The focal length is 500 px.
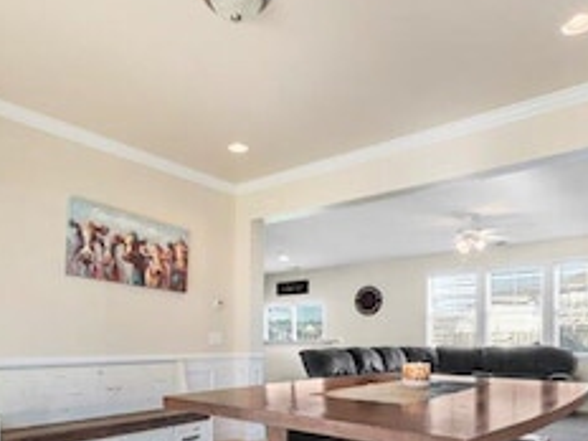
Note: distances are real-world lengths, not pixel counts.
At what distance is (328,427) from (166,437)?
2840 millimetres

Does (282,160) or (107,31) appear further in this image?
(282,160)

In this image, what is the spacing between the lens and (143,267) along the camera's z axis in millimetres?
3973

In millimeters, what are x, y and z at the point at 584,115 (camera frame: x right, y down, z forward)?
(1662, -512, 3230)

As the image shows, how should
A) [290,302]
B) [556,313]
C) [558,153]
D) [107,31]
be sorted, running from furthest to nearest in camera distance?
1. [290,302]
2. [556,313]
3. [558,153]
4. [107,31]

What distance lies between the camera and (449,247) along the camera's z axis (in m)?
7.47

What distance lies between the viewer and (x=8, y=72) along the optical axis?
3.02 m

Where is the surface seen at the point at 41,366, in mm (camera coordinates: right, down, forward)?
(-1766, 1047, 3186)

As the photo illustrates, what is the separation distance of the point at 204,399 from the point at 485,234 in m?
5.31

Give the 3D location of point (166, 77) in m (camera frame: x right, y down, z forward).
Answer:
(-0.76, -0.73, 3.08)

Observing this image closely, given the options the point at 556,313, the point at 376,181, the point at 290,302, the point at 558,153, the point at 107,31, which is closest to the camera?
the point at 107,31

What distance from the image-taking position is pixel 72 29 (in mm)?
2657

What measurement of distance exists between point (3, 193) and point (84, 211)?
21.7 inches

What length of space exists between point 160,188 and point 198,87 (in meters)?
1.32

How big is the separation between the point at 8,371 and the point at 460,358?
5.85 metres

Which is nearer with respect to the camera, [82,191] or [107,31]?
[107,31]

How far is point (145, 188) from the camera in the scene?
415 cm

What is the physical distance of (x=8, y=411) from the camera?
292cm

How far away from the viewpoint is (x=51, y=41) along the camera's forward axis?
108 inches

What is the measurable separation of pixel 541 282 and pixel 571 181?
2865 mm

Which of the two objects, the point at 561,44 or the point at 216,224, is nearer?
the point at 561,44

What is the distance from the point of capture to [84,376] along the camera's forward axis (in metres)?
3.38

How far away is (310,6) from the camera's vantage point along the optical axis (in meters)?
2.53
